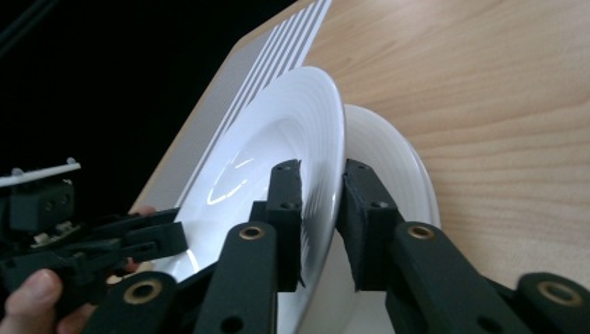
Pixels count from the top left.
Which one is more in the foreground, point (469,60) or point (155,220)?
Point (469,60)
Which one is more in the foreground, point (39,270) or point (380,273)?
Point (380,273)
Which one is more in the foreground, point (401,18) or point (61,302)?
Point (61,302)
